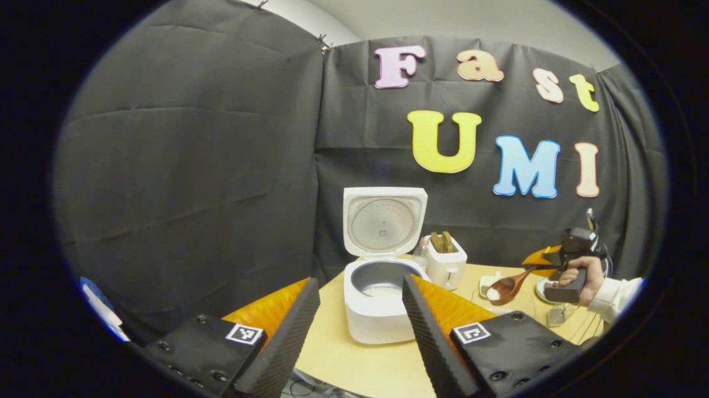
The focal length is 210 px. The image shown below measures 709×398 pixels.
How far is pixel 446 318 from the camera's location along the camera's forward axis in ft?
0.270

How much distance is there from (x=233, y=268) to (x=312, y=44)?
1527 mm

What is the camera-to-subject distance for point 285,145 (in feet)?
3.120

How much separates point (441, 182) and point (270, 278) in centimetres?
100.7

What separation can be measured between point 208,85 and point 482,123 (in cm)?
121.5

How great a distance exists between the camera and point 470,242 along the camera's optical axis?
90.8 centimetres

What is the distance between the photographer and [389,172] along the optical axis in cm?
102.6

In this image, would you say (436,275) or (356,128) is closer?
(436,275)

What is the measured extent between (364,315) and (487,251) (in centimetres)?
83.3

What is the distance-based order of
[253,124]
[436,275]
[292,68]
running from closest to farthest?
[436,275]
[253,124]
[292,68]

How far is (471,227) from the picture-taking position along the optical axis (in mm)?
897

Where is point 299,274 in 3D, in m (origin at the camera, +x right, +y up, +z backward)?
(-0.318, -0.501, -1.097)

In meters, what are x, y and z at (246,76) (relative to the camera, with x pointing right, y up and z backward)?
(-0.488, 0.611, -0.668)

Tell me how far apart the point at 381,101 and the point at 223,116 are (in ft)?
2.580

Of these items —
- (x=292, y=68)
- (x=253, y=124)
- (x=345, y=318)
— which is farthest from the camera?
(x=292, y=68)

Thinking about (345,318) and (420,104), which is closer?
(345,318)

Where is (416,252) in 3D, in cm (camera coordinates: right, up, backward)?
(22.2, -22.3, -70.2)

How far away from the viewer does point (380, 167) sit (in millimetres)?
1042

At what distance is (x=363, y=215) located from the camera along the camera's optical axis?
60.9 centimetres

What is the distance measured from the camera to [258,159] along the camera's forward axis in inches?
32.64

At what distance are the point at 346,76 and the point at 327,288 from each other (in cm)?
127.4

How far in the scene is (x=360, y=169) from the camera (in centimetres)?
108.9
